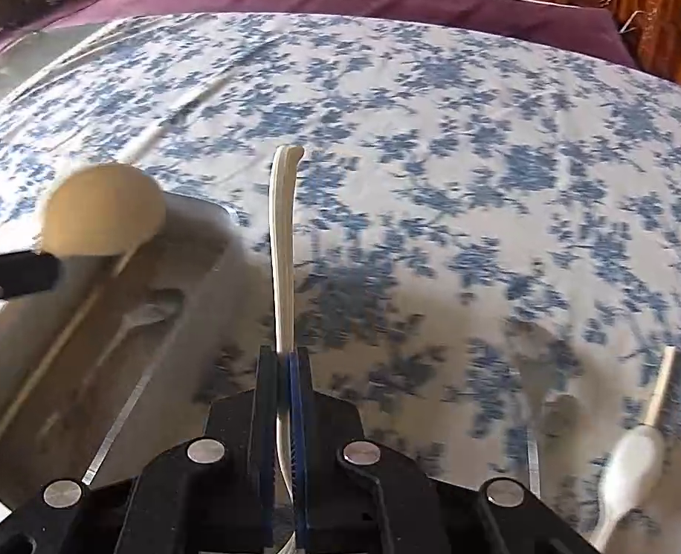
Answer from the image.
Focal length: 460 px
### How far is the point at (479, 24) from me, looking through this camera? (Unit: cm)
roughly 82.0 centimetres

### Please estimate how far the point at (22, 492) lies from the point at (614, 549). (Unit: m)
roughly 0.331 metres

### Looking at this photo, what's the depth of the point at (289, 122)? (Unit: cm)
roughly 40.9 centimetres

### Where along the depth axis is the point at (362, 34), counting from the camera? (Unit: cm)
roughly 53.3 centimetres

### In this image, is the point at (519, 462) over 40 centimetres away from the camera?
no

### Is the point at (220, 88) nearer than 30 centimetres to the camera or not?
no

